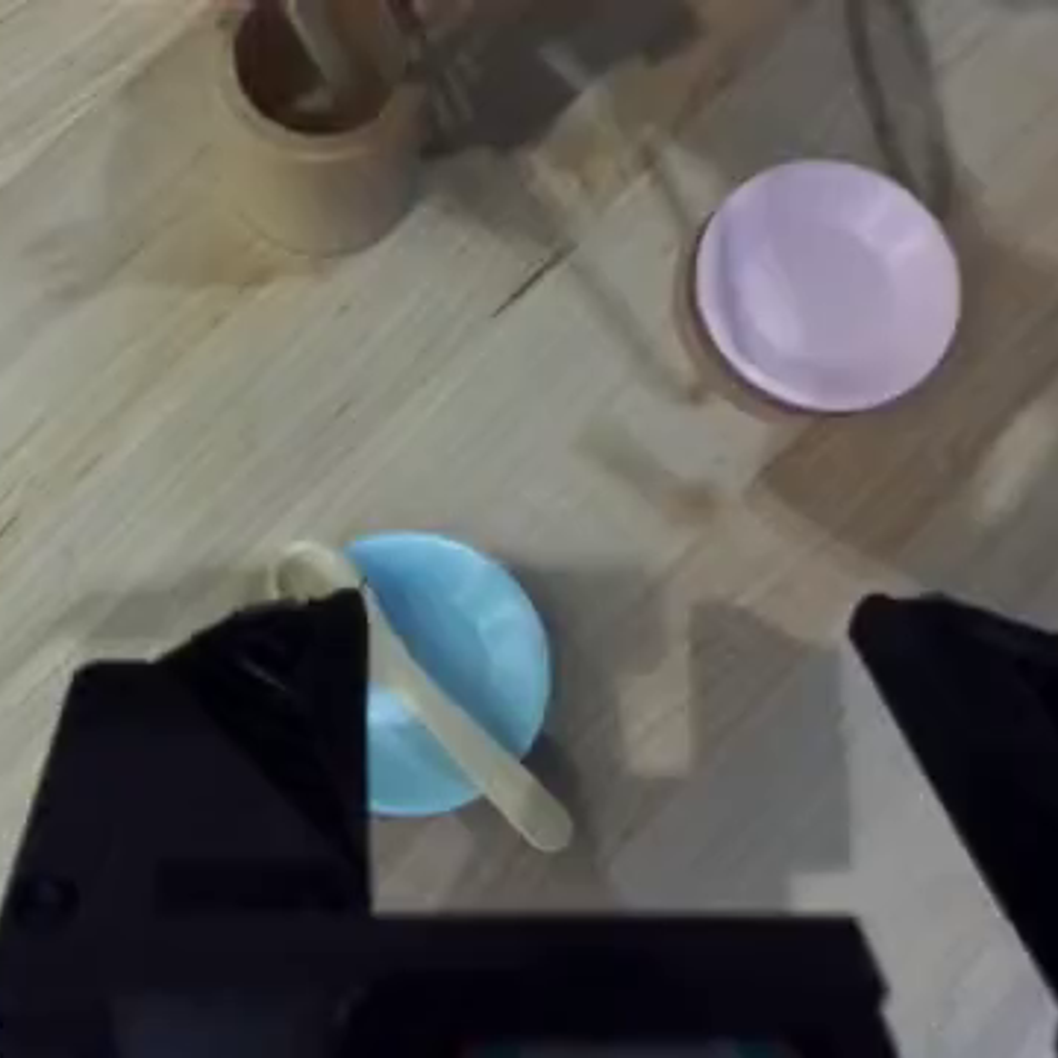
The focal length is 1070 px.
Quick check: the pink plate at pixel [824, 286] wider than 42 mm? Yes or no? yes
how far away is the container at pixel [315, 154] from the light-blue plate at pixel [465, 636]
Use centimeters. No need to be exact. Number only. 14
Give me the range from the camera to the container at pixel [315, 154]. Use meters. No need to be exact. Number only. 0.28
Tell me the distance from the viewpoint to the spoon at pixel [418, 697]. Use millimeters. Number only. 290
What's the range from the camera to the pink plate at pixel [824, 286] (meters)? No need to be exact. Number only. 0.33
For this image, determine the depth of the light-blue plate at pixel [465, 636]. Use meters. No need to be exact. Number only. 0.31
